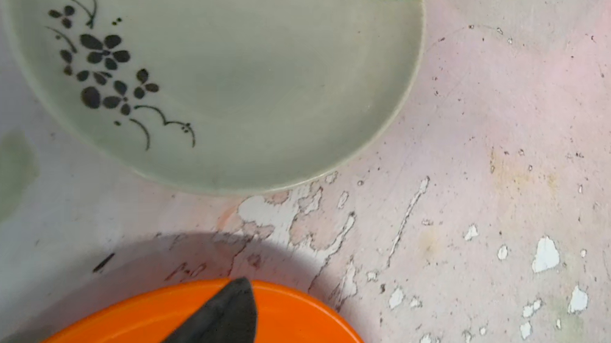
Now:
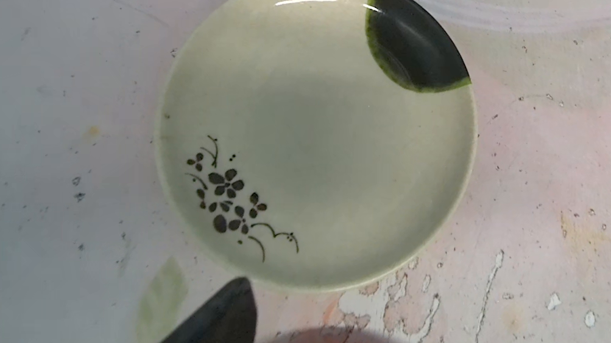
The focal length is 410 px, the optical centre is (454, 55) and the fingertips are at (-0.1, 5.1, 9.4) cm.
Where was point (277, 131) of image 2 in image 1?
[182, 1]
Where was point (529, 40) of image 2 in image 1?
out of view
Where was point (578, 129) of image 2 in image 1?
[522, 69]
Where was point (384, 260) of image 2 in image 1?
[298, 169]
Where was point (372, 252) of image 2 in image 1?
[285, 158]
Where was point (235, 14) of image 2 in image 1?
out of view
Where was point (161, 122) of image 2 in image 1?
out of view
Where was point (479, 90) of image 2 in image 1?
[430, 8]
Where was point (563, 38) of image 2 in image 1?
out of view
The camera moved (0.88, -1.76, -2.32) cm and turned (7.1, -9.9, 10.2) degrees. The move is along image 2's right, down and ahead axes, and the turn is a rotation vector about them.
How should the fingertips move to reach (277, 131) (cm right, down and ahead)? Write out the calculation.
Same point in image 1: (182, 1)
Lens distortion: small, but non-square pixels can throw off triangulation
Depth: about 21.2 cm
Right of the camera: about -9.1 cm
Down from the camera: about 3.6 cm
Offset = (right, down, depth) - fingertips = (-9.1, 3.6, 21.2) - (-0.1, 5.1, 9.4) = (-9.0, -1.5, 11.8) cm
Would the fingertips close on that exact spot? no
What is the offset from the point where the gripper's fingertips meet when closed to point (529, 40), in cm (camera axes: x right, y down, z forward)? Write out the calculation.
Same point in image 1: out of view, so can't triangulate
Depth: about 28.3 cm
Right of the camera = (x - centre x) * depth / focal length = (529 - 454) * 28.3 / 410 = 5.2 cm
Down from the camera = (y - centre y) * depth / focal length = (40 - 55) * 28.3 / 410 = -1.0 cm
Offset = (right, down, depth) - fingertips = (5.2, -1.0, 28.3) - (-0.1, 5.1, 9.4) = (5.3, -6.1, 18.9) cm
Would the fingertips close on that exact spot? no
